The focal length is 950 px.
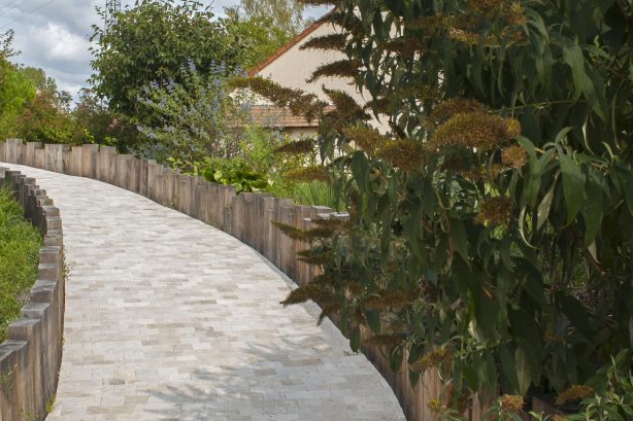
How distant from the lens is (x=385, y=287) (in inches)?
130

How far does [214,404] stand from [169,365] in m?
1.04

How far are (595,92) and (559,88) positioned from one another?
0.21 metres

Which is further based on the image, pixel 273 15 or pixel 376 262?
pixel 273 15

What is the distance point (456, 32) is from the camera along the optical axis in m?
2.19

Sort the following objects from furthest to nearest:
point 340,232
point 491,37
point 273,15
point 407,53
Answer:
point 273,15, point 340,232, point 407,53, point 491,37

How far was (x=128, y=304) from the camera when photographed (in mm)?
9705

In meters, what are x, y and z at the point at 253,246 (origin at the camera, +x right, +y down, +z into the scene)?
(-0.86, 0.49, 12.92)

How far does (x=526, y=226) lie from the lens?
244cm

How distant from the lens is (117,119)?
23.0 meters

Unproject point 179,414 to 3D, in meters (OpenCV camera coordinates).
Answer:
(-0.95, 1.43, 6.66)

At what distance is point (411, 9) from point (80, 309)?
7416 mm

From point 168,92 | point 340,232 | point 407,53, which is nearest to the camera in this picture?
point 407,53

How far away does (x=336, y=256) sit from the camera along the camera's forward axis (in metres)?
3.29

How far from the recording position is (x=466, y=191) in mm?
2731

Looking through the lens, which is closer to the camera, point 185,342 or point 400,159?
point 400,159

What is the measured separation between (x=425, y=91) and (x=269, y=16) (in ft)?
166

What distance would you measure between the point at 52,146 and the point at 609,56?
21391mm

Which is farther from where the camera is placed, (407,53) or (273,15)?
(273,15)

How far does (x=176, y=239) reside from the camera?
13408 mm

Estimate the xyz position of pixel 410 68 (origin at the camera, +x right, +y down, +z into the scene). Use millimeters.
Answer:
(274, -412, 2739)

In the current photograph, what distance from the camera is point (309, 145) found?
3.08m

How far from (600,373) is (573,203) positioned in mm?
790
